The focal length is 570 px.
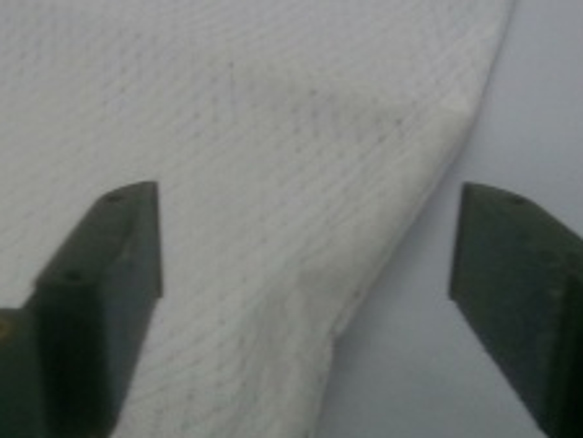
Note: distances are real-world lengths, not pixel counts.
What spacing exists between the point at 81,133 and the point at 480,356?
14.4 centimetres

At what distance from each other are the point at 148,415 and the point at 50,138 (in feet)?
0.328

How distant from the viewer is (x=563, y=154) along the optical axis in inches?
7.42

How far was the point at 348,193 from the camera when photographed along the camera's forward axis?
0.180 meters

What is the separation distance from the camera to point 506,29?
0.214 m

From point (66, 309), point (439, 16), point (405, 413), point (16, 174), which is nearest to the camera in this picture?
point (66, 309)

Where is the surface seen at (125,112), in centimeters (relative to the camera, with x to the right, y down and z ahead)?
(-5.9, -3.8, 19.4)

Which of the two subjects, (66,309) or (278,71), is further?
(278,71)

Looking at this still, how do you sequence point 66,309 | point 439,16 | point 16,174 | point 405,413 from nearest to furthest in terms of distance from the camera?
point 66,309 < point 405,413 < point 16,174 < point 439,16

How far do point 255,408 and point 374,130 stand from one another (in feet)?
0.317

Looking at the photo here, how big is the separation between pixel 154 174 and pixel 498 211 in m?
0.123

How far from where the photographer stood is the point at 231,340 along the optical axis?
0.515 ft

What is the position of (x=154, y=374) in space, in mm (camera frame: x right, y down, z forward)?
(-37, 42, 152)

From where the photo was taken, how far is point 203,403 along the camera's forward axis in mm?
150

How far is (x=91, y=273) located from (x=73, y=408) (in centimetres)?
1.7

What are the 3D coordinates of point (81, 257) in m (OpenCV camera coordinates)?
(-0.029, 0.005, 0.075)

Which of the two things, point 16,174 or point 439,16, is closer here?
point 16,174

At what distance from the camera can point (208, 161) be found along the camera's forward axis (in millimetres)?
185

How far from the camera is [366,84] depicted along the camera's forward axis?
0.655ft

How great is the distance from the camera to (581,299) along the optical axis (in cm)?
7.2

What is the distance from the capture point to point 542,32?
21.4 centimetres

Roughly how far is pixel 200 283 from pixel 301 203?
40 millimetres

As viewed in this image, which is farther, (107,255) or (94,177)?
(94,177)
